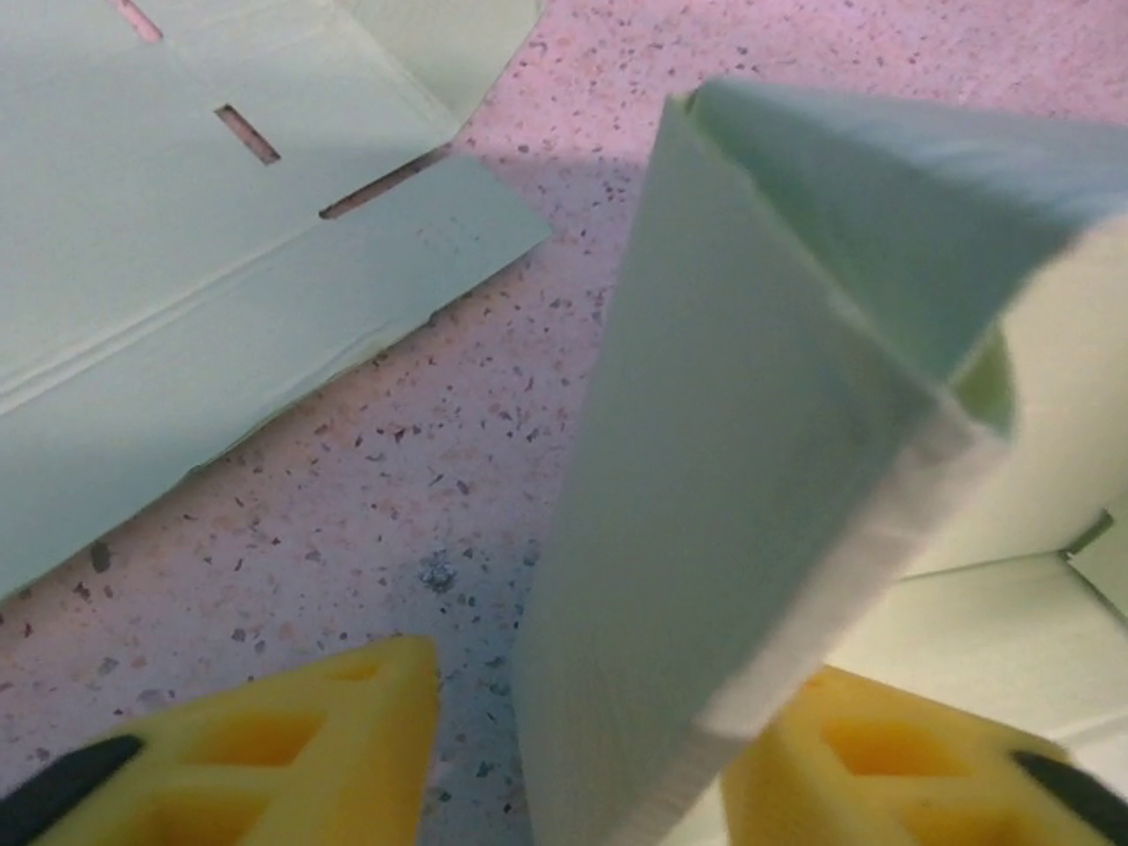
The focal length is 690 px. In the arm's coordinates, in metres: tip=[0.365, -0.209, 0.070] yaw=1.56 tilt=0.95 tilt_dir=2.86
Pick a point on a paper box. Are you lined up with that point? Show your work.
Paper box: pixel (189, 286)
Going straight down, the gripper lands at: (573, 674)
Error right in the picture ≈ -0.072 m
Error up in the picture ≈ 0.082 m
Picture right, in the arm's axes = (cos(yaw), sin(yaw)) = (cos(1.56), sin(1.56)) = (0.011, 1.000)
Picture up, in the arm's axes = (-sin(yaw), cos(yaw)) = (-1.000, 0.011)
Move = error right · picture right + error up · picture up = -0.072 · (0.011, 1.000) + 0.082 · (-1.000, 0.011) = (-0.083, -0.071) m
Target = tip + move = (0.365, -0.209) + (-0.083, -0.071) = (0.282, -0.280) m
Length of the move = √((-0.083)² + (-0.071)²) = 0.109 m
Lined up (within 0.02 m)? 0.109 ≥ 0.02, so no
